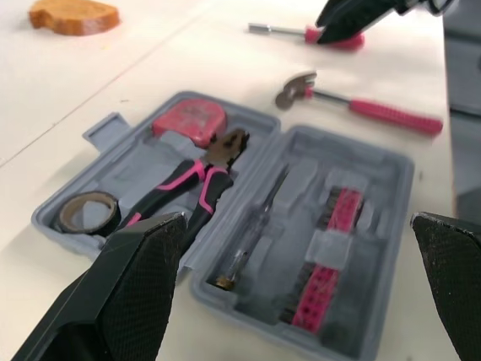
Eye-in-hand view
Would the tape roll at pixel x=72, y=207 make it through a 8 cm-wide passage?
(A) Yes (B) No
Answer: A
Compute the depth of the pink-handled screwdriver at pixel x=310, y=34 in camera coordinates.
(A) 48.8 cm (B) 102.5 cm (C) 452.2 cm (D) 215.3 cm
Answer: A
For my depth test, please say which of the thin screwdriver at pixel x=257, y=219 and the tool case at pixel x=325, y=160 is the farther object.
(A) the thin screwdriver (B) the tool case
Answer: B
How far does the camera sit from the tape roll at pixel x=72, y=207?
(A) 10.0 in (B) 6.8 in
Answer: A
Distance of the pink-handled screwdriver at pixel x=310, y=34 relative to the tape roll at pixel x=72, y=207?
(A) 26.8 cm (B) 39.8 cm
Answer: B
